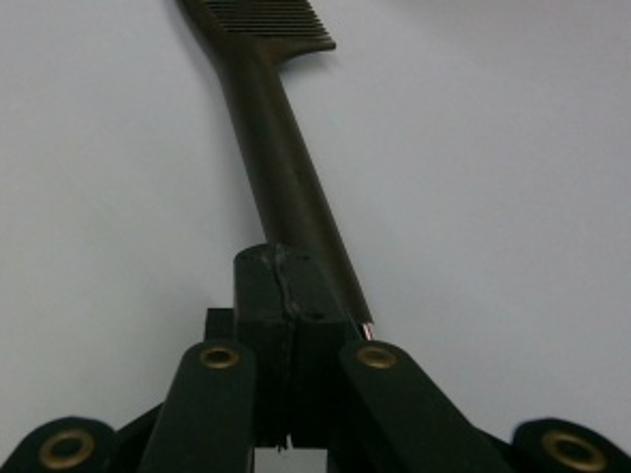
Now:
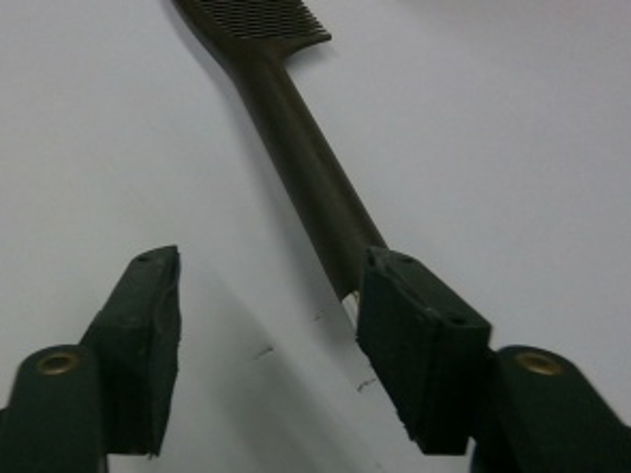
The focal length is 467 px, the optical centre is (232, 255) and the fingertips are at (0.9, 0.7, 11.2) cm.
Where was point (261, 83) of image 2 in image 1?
[248, 84]
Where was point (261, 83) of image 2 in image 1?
[248, 84]
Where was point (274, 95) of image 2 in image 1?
[259, 98]
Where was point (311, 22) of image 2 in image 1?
[316, 28]
